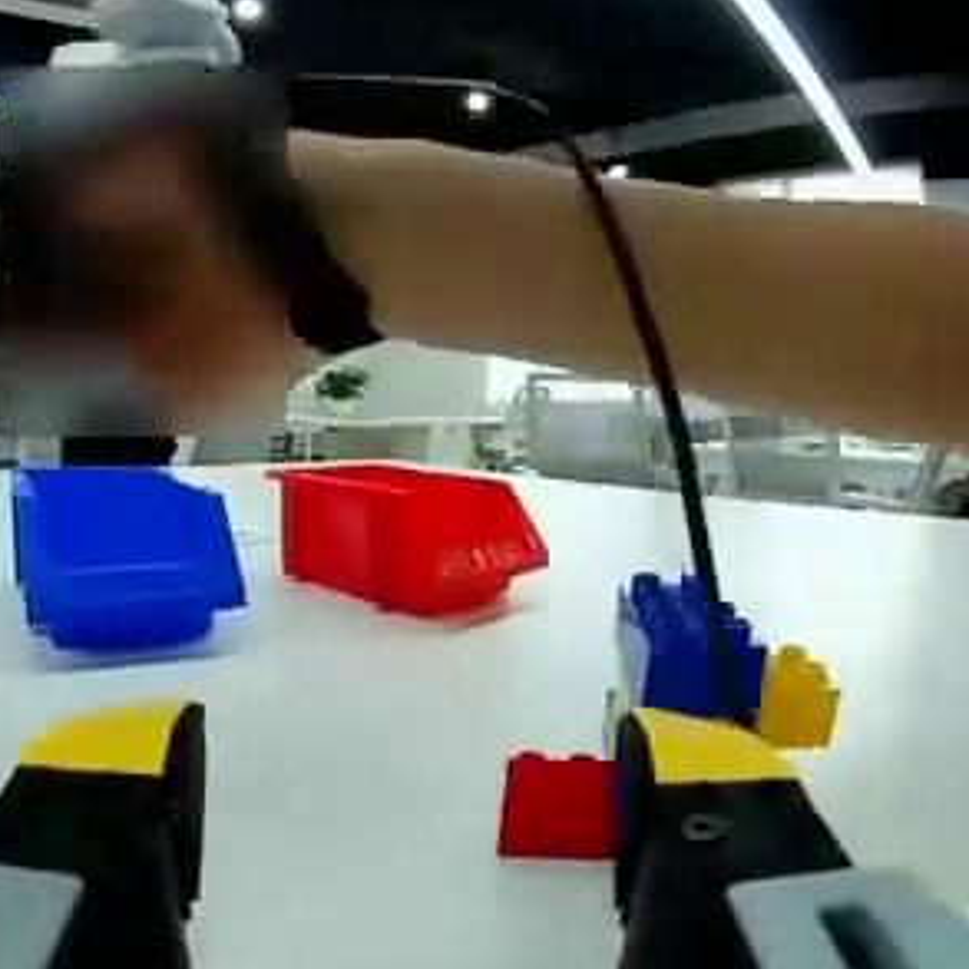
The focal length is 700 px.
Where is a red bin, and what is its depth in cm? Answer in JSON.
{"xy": [428, 544], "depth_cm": 40.4}
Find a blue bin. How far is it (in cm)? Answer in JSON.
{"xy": [90, 550], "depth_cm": 43.5}
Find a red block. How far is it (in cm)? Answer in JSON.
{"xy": [553, 808], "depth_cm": 17.4}
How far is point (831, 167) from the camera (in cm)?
403.6
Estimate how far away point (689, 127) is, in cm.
408.4
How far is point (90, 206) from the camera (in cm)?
19.0
